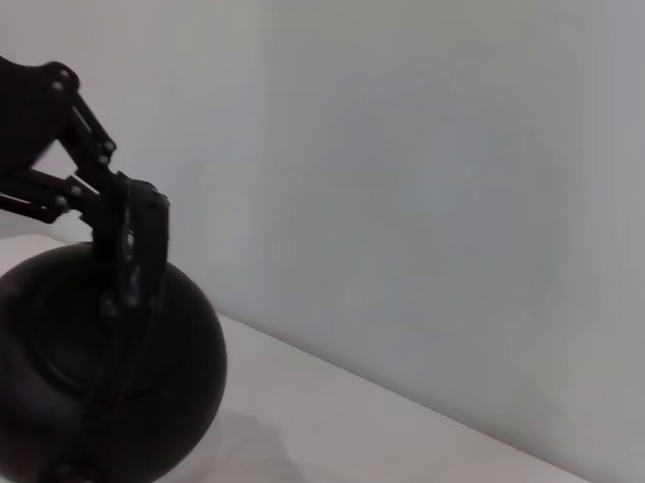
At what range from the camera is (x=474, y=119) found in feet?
1.281

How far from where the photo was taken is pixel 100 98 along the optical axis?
2.162 ft

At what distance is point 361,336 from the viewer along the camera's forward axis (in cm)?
48.9

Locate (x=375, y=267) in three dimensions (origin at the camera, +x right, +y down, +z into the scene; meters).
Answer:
(0.035, 0.019, 0.466)

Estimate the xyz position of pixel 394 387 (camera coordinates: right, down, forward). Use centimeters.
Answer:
(5.1, 11.3, 47.6)

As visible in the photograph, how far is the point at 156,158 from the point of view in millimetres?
616

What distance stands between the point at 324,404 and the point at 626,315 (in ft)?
0.687

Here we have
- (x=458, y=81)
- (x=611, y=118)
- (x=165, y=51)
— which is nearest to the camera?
(x=611, y=118)

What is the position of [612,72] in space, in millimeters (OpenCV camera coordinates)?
(153, -92, 333)

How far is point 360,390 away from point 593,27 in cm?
28.9

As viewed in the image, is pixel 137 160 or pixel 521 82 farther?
pixel 137 160

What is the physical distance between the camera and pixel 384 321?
47.1 centimetres

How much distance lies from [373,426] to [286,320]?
0.494ft

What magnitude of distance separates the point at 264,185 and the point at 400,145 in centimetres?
14.4

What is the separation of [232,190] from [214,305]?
4.91 inches

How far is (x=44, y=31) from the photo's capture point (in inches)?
27.58

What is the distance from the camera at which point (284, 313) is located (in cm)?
54.2

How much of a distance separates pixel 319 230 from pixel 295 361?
109 millimetres

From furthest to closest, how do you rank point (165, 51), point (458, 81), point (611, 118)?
point (165, 51), point (458, 81), point (611, 118)

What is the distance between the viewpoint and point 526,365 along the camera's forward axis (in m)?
0.403

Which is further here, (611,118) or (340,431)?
(340,431)

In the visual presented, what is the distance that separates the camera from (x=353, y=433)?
410 millimetres
